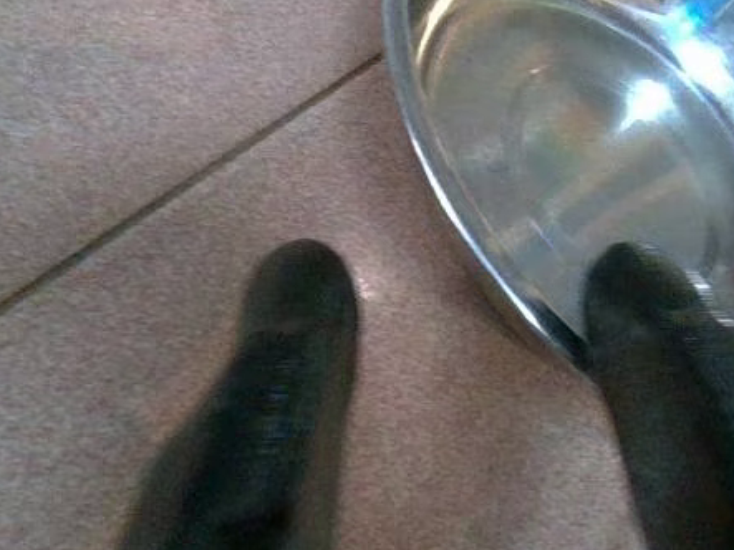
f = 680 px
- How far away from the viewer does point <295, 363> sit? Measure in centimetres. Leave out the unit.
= 7.5
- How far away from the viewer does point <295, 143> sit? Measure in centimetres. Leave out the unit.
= 14.1
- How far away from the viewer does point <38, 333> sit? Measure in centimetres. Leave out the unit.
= 11.0
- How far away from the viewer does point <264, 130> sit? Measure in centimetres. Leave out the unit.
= 13.9
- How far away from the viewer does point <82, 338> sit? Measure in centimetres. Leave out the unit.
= 11.2
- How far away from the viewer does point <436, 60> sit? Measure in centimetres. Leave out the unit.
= 15.9
